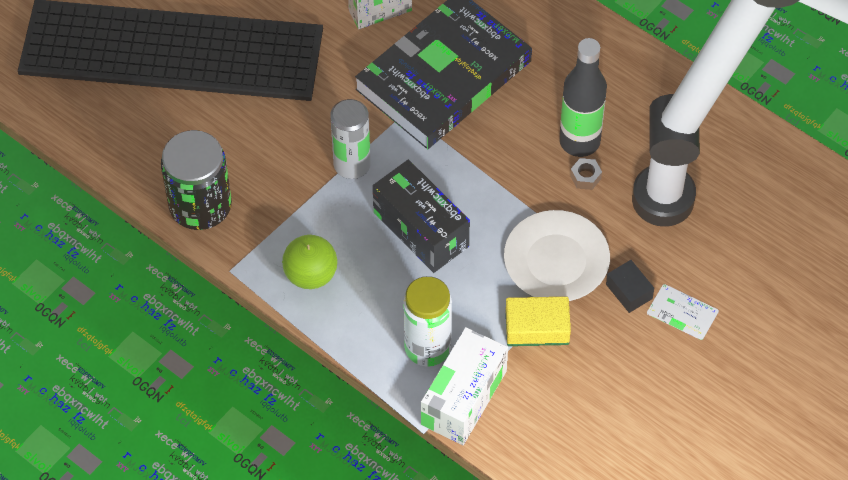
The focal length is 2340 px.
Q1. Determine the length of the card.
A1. Roughly 0.08 metres.

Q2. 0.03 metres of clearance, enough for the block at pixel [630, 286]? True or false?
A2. false

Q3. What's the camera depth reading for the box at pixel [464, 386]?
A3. Somewhere near 3.09 metres.

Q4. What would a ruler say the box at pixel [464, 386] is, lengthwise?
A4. I make the box at pixel [464, 386] about 0.14 metres.

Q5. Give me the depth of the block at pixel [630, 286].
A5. Looks like 3.22 metres.

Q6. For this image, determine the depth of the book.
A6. Approximately 3.40 metres.

